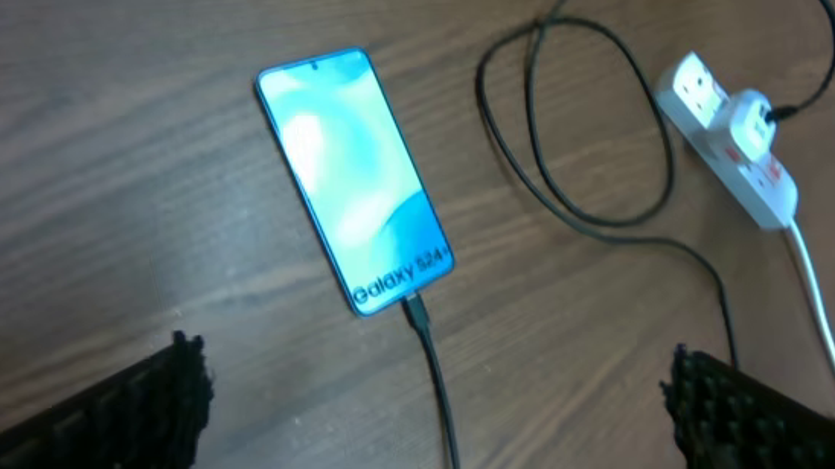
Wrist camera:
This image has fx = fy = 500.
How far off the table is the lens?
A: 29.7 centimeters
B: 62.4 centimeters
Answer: A
